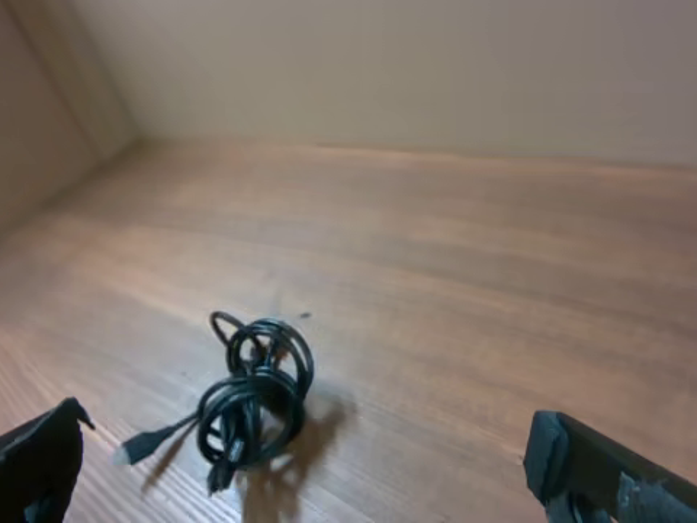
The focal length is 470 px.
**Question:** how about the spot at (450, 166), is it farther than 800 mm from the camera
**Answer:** no

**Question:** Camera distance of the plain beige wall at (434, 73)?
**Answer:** It's about 593 mm away.

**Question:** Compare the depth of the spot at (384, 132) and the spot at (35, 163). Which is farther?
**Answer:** The spot at (35, 163) is further.

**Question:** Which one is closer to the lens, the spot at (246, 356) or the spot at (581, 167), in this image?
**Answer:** The spot at (246, 356) is nearer.

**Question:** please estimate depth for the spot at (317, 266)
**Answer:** It's roughly 540 mm from the lens.

